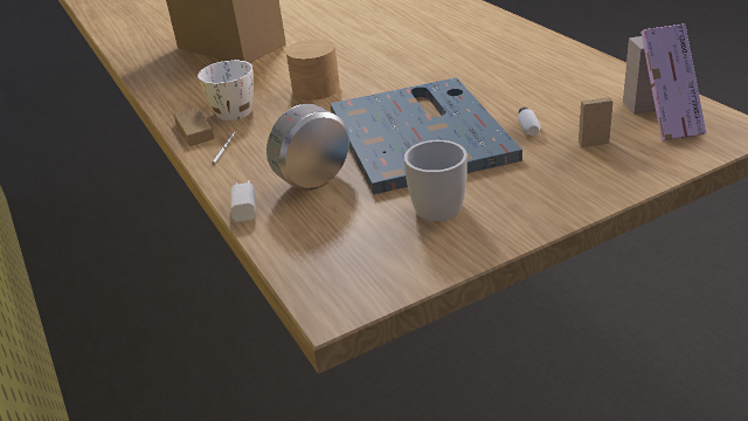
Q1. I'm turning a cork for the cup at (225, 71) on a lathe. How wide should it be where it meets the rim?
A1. 6.4 cm

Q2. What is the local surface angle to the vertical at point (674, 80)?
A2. 39°

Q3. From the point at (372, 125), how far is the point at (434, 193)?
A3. 19.6 cm

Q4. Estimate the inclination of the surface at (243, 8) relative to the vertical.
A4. 0°

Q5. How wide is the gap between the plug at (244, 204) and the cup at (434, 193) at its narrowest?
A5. 15.4 cm

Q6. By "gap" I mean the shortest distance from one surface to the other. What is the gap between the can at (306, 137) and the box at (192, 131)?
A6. 15.1 cm

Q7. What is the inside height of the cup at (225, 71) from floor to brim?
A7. 5.0 cm

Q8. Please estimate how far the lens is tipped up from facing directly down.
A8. 56°

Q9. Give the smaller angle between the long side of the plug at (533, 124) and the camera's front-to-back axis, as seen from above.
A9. 1°

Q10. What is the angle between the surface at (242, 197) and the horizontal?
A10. 1°

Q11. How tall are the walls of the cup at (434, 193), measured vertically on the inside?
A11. 5.8 cm

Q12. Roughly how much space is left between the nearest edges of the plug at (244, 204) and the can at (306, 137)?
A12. 2.5 cm

